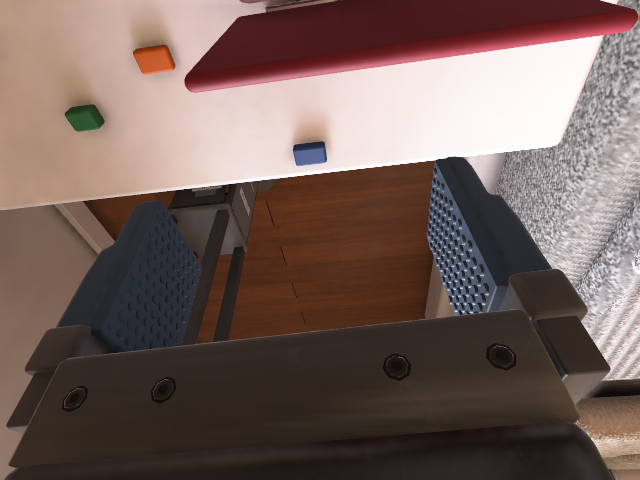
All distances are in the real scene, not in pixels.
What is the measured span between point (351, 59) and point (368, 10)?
0.258 ft

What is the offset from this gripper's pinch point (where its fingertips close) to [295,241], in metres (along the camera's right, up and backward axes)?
(-0.107, -0.015, -1.459)

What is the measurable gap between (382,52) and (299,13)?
0.108 m

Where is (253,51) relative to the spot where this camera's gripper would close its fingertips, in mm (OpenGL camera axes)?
(-24, 78, -26)

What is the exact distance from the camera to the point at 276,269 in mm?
1734

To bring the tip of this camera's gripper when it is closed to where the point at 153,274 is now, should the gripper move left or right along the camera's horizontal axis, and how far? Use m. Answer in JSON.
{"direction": "left", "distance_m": 0.047}

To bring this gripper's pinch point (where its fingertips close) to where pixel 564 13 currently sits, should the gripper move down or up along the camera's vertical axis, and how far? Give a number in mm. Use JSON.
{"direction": "up", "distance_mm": 82}

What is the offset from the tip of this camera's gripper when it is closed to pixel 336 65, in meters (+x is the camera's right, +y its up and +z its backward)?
(0.013, 0.063, -0.008)

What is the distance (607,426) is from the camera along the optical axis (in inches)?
42.21

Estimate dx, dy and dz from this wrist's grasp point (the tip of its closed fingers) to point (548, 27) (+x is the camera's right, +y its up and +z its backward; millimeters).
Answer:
(93, 73, 0)

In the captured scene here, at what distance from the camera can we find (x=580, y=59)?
307 mm

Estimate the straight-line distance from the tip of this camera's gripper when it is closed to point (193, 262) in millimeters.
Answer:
49

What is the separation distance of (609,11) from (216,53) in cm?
16.2

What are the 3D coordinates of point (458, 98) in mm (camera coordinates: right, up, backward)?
(133, 136, -331)

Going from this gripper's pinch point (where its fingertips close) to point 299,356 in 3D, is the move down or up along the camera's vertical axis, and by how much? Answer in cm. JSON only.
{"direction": "down", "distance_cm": 3.0}

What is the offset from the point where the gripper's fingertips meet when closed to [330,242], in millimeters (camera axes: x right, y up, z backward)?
(55, -19, -1466)

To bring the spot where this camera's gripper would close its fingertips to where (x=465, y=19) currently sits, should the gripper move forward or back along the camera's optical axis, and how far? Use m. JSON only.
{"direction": "forward", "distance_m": 0.018}

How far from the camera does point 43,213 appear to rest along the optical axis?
1.223 meters

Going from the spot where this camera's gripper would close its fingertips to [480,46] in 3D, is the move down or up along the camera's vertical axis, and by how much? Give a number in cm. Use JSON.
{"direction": "up", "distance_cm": 6.8}

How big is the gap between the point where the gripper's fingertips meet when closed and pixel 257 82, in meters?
0.063
